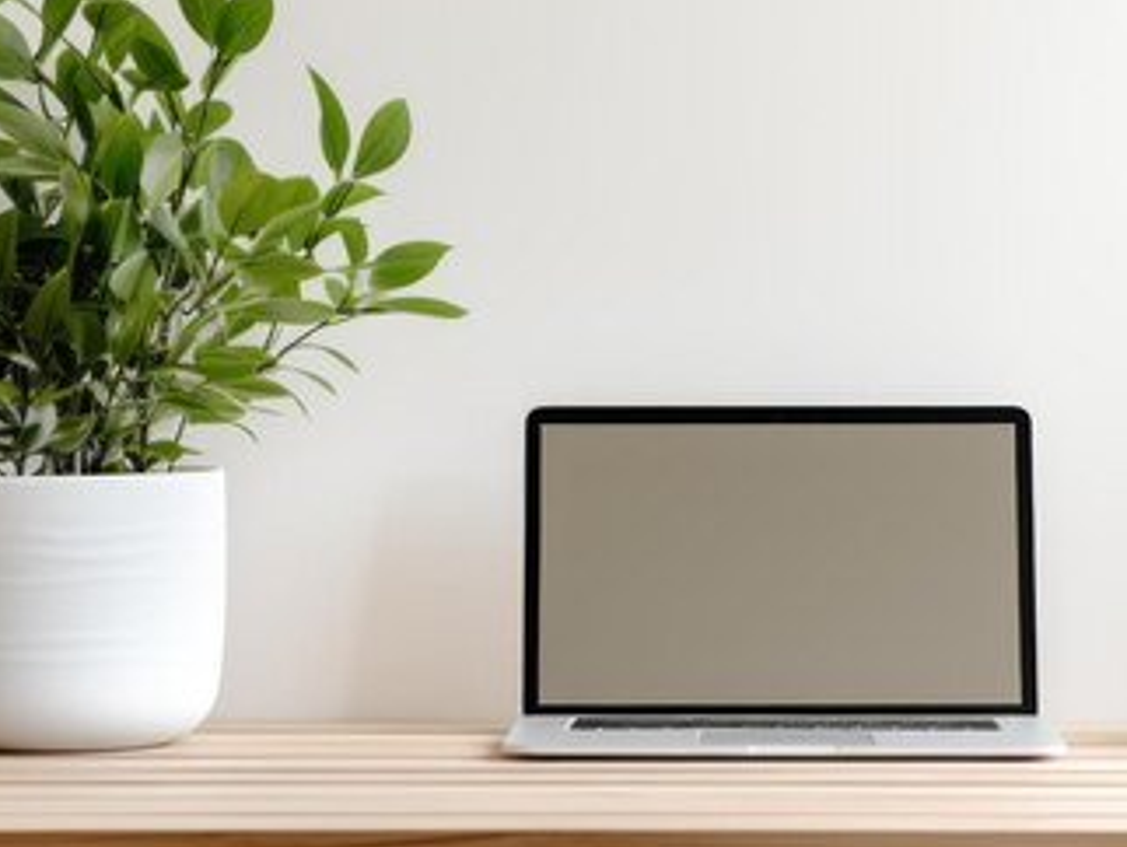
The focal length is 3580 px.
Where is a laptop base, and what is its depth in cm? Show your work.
Pixel: (782, 743)
Opposite edges: (502, 743), (1062, 743)
Span in pixels = 1062 - 502 = 560 px
Physical span ≈ 32.7 cm
Depth = focal length × physical span / span in pixels = 3580 × 32.7 / 560 = 209.0 cm
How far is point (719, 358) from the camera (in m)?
2.273
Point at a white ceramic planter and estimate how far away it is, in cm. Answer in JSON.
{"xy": [40, 607], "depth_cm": 207.0}
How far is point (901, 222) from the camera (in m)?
2.284
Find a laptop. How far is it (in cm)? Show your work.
Pixel: (778, 582)
Opposite edges: (526, 582), (1030, 589)
Span in pixels = √((1030 - 526)² + (589 - 582)²) = 504 px
Physical span ≈ 31.0 cm
Depth = focal length × physical span / span in pixels = 3580 × 31.0 / 504 = 220.2 cm
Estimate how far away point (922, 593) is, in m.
2.196
